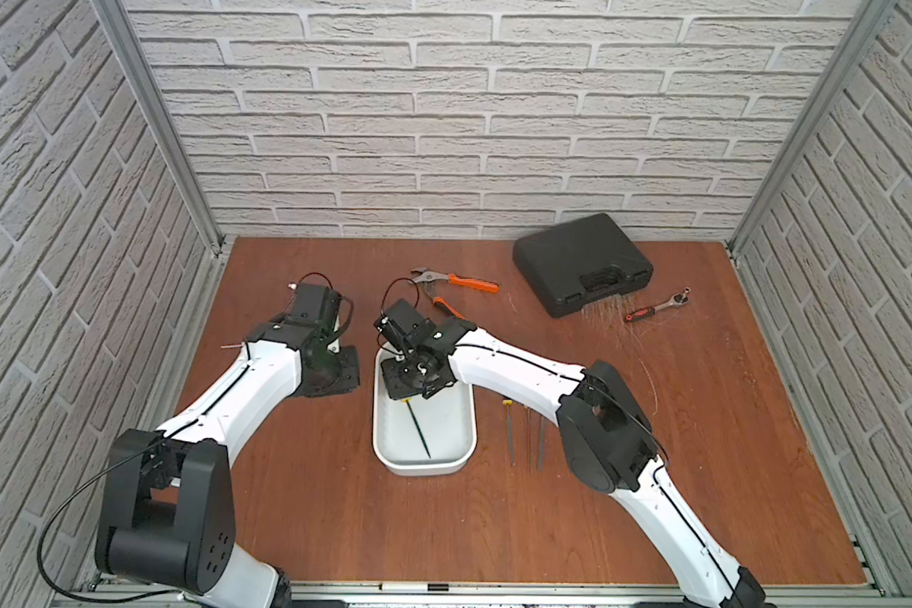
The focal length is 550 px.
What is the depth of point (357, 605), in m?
0.785
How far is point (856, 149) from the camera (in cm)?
91.8
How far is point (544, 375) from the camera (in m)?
0.646
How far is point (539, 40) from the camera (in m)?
0.921
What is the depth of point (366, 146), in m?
1.086
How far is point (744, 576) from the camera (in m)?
0.666
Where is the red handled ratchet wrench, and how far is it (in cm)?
(642, 313), 110.0 cm
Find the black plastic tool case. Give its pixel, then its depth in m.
(569, 266), 1.127 m
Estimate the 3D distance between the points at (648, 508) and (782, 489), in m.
0.415
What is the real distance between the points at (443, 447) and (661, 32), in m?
0.779
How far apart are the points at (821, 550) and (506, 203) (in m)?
0.817
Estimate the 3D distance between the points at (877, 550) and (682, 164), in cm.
74.6
